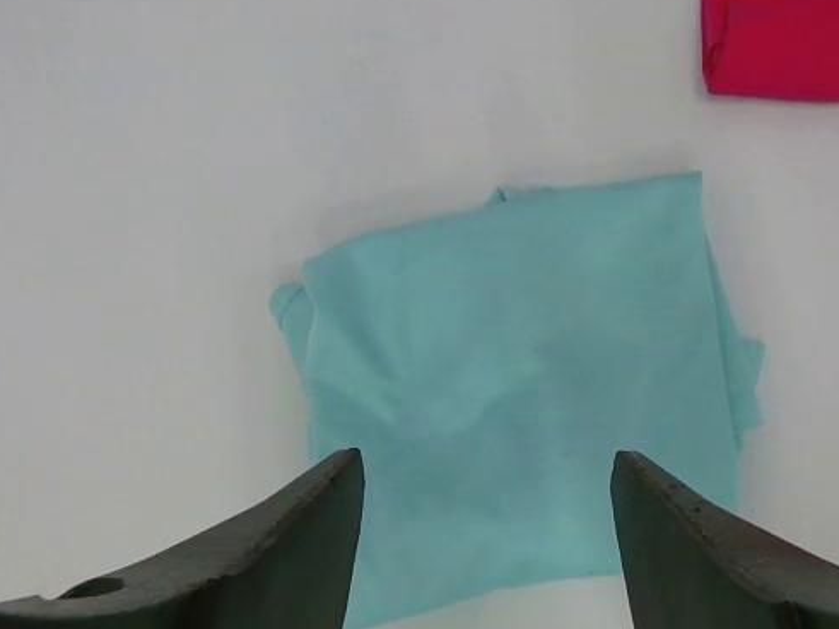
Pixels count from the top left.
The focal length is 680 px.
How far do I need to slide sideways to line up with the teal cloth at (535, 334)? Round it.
right by 0.03 meters
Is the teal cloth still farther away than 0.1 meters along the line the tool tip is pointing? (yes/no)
yes
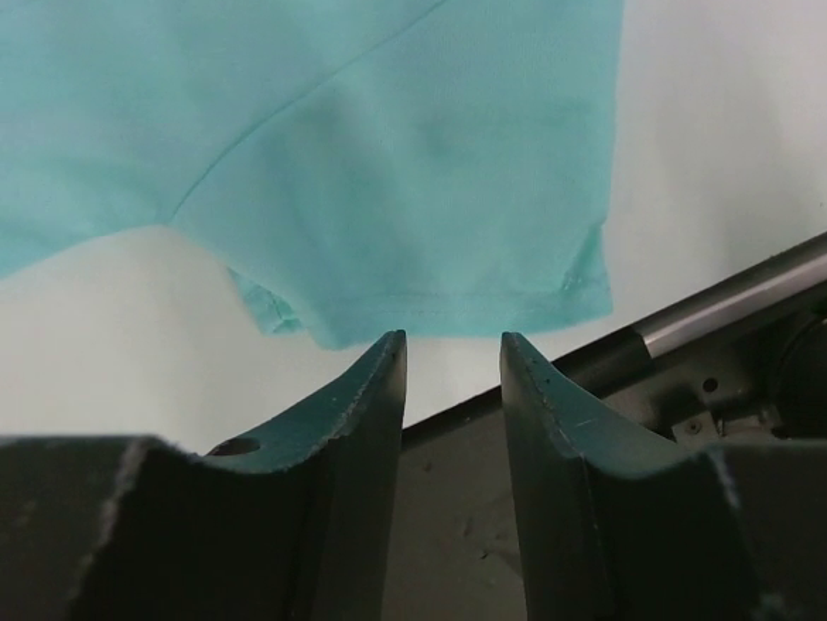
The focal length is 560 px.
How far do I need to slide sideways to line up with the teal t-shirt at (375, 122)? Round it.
left by 0.03 meters
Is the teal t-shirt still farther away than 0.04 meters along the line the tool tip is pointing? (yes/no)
yes
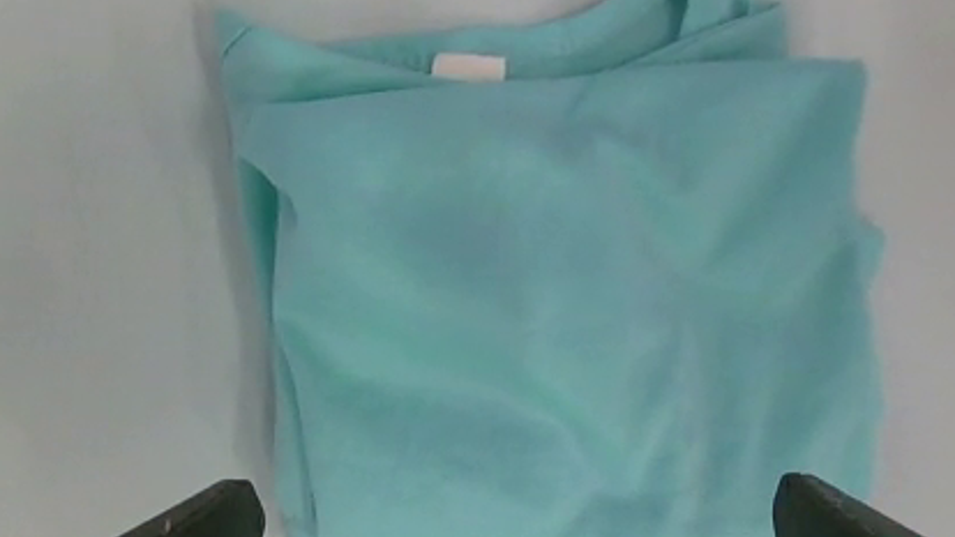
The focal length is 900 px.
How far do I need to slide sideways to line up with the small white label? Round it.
left by 0.02 meters
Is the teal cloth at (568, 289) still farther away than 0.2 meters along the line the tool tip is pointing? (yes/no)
no
